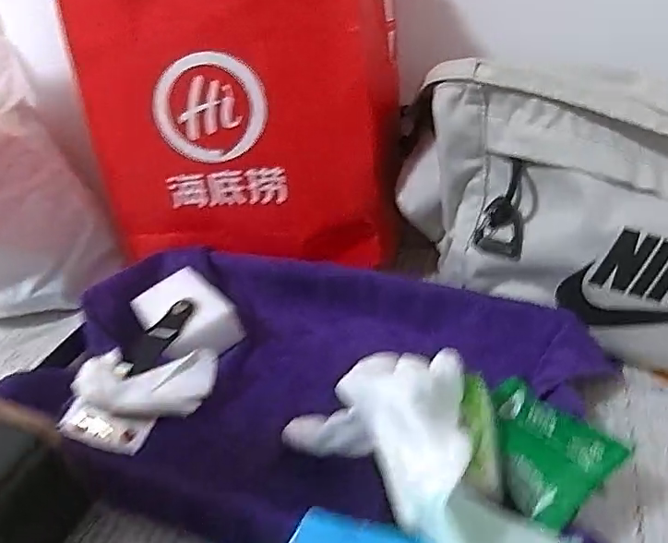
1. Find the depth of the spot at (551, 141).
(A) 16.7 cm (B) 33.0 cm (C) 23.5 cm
B
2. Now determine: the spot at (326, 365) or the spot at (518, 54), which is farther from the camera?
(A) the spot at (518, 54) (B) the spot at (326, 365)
A
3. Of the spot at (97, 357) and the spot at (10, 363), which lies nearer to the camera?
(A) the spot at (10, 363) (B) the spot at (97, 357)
B
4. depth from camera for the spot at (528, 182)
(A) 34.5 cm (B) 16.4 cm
A
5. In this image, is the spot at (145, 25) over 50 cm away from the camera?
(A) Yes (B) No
B
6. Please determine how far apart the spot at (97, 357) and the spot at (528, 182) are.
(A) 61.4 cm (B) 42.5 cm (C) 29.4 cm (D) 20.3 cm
C
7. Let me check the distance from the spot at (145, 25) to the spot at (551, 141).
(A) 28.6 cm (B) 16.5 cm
A
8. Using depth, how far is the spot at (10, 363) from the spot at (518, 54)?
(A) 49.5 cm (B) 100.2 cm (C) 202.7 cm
A
